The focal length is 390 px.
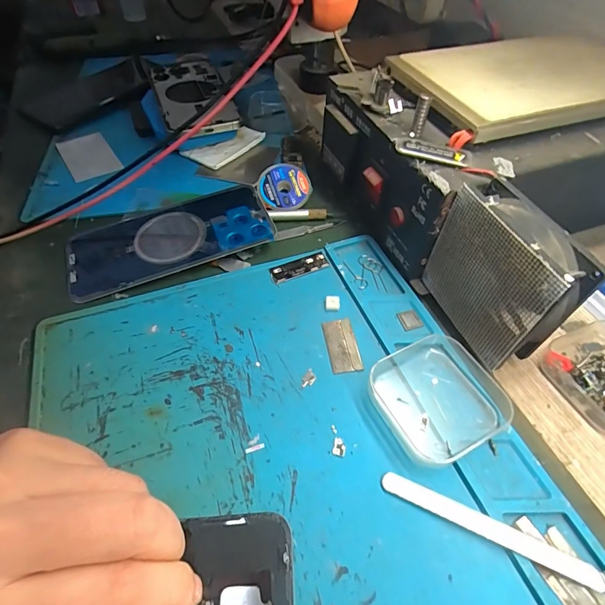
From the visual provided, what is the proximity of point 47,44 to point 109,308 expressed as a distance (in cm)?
49.6

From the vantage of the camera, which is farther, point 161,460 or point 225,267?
point 225,267

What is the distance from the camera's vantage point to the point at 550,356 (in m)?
0.25

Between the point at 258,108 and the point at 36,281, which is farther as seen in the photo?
the point at 258,108

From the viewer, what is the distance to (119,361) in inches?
9.51

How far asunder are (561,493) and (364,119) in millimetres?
252

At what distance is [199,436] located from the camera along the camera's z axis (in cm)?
21.4

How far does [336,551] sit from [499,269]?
162mm

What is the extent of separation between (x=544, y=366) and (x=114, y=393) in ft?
0.87

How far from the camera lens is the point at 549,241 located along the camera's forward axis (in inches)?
7.54

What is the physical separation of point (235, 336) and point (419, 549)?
0.15 metres

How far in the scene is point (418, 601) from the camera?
0.17m

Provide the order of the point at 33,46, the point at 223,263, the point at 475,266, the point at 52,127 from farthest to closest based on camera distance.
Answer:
the point at 33,46, the point at 52,127, the point at 223,263, the point at 475,266

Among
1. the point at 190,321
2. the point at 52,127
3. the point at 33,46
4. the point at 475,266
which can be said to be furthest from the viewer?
the point at 33,46

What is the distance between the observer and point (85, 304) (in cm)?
26.9

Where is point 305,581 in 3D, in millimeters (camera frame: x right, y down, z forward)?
(1, 124, 174)

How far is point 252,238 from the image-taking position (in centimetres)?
29.9

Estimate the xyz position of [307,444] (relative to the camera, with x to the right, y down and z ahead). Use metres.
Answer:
(0.003, 0.077, 0.211)

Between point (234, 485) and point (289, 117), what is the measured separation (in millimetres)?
372

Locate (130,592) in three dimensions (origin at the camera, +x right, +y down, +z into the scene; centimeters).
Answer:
(-5.7, 9.6, 12.9)

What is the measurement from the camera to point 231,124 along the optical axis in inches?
14.34

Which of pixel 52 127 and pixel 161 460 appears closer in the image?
pixel 161 460

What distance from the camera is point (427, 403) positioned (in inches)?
8.76
